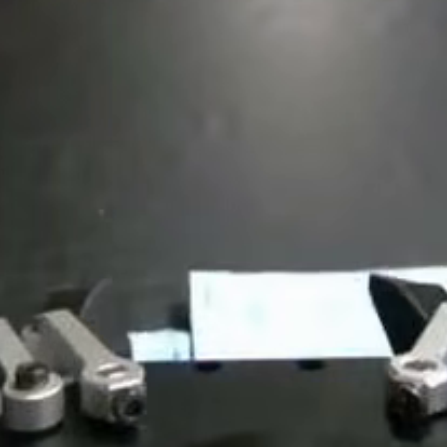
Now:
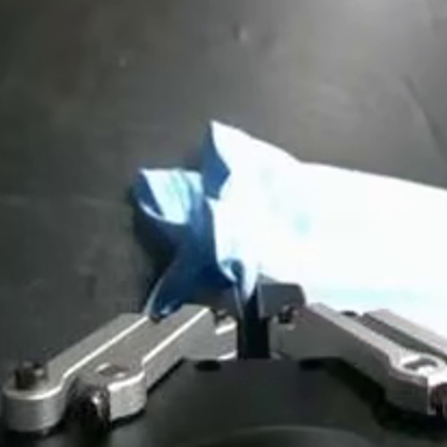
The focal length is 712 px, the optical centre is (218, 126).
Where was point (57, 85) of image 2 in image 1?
[47, 259]
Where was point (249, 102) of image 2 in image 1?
[233, 202]
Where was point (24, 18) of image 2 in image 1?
out of view
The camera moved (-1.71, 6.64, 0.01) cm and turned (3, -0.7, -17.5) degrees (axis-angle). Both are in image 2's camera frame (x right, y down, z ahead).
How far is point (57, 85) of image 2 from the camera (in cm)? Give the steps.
In image 1: (47, 259)
Lens distortion: small
With the camera's turn undone = (47, 259) rotated by (-3, 0.7, 17.5) degrees = (17, 240)
Shift in y = 240 - 85 = 155 px
Pixels from centre = 240 - 126 = 114 px
Depth = (focal length * move down - pixels from centre * move ahead) / shift = (712 * 6.64 - 114 * 0.01) / 155 = (4727.68 - 1.14) / 155 = 4726.54 / 155 = 30.5 cm
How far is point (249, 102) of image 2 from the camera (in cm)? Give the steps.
In image 1: (233, 202)
Lens distortion: small
With the camera's turn undone = (233, 202) rotated by (-3, 0.7, 17.5) degrees = (212, 242)
Shift in y = 242 - 102 = 140 px
Pixels from centre = 242 - 126 = 116 px
Depth = (focal length * move down - pixels from centre * move ahead) / shift = (712 * 6.64 - 116 * 0.01) / 140 = (4727.68 - 1.16) / 140 = 4726.52 / 140 = 33.8 cm
